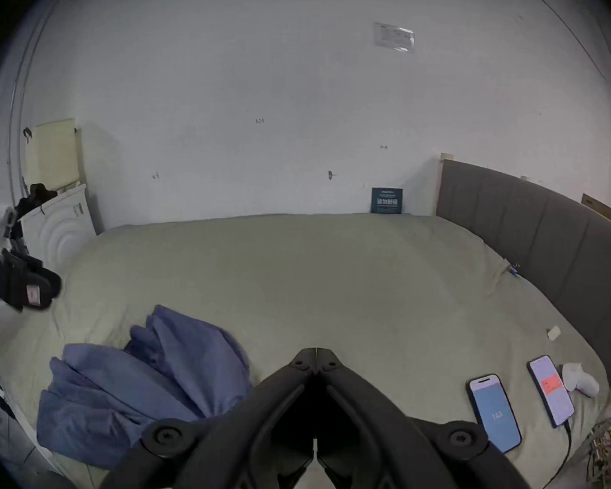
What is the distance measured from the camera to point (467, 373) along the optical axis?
0.252 meters

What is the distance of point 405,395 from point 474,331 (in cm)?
21.5

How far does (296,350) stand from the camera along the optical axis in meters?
0.345

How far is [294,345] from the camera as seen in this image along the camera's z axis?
0.354 m

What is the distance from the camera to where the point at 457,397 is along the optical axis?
22.3 centimetres

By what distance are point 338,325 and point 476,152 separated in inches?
52.14

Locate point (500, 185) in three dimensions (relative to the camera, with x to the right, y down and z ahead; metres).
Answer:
(0.691, -0.227, 0.533)

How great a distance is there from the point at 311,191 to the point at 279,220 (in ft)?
0.807

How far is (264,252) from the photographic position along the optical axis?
2.241ft

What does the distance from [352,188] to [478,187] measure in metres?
0.613

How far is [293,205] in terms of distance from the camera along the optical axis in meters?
1.108

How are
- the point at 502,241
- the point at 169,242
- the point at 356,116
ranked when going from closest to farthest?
the point at 502,241 < the point at 169,242 < the point at 356,116

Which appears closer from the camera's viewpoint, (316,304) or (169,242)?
(316,304)

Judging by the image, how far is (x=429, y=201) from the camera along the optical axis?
1091 millimetres

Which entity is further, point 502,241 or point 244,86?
point 244,86

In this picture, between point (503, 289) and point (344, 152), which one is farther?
point (344, 152)

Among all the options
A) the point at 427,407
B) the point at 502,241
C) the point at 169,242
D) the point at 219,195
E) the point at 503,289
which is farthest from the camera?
the point at 219,195

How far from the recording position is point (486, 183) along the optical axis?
61.0 cm

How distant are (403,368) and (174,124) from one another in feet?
4.450

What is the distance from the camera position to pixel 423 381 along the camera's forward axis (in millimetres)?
264

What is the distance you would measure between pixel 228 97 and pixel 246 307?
39.04 inches

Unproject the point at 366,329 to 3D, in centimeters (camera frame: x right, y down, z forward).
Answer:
(11.7, 16.4, 37.9)

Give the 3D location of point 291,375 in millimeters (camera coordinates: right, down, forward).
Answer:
(-6, 55, 79)
